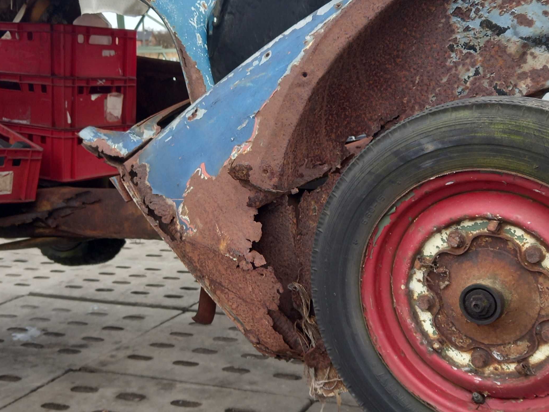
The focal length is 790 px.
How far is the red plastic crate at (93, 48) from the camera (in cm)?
329.7
